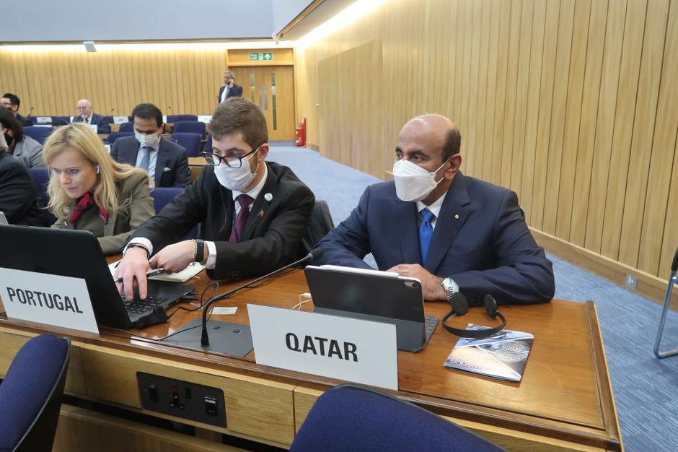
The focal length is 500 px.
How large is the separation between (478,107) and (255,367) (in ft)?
14.8

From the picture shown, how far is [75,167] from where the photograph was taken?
2116 millimetres

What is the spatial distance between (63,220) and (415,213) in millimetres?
1560

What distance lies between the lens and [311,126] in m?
13.5

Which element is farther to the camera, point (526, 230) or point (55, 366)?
point (526, 230)

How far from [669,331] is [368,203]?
81.0 inches

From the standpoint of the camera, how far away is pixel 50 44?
43.0ft

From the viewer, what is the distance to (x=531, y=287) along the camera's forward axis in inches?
57.8

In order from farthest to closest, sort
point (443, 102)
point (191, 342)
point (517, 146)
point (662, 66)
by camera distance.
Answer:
point (443, 102) → point (517, 146) → point (662, 66) → point (191, 342)

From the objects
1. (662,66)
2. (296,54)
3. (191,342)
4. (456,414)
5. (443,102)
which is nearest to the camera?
(456,414)

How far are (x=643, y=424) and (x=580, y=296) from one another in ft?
4.46

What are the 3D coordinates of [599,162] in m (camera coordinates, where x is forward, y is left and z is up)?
(3.62, -1.88, 0.46)

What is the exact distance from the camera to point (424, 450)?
1.88 ft

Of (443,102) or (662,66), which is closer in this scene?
(662,66)

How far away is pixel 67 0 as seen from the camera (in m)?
12.4

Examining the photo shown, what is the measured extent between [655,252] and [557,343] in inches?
98.8

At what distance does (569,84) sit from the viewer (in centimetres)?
384

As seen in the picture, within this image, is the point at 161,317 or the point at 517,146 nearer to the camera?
the point at 161,317

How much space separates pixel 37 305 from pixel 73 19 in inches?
536

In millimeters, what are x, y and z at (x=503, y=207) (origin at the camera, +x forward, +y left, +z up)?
(1771, -578, 65)

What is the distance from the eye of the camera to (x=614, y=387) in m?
2.30

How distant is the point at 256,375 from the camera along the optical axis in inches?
43.7

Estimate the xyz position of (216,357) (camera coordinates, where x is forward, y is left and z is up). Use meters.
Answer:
(1.18, 0.29, -0.31)
